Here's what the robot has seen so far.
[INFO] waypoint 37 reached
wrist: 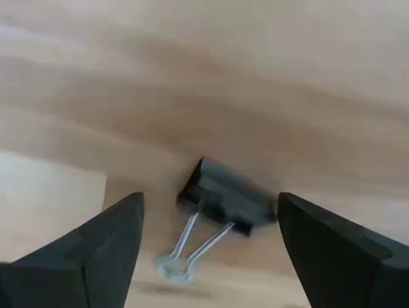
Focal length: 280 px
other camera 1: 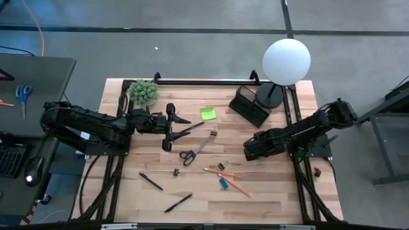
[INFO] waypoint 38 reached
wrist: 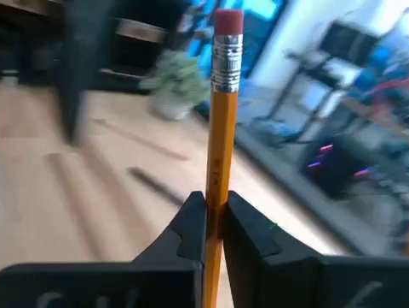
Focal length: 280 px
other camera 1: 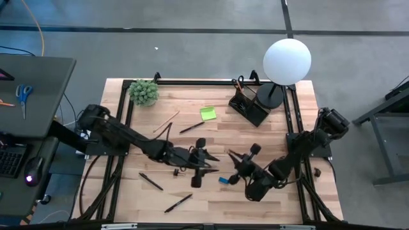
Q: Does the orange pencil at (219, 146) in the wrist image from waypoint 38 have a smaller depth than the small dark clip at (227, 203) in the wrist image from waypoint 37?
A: Yes
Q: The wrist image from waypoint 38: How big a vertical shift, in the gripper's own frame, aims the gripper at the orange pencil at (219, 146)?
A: Up: 2.8 centimeters
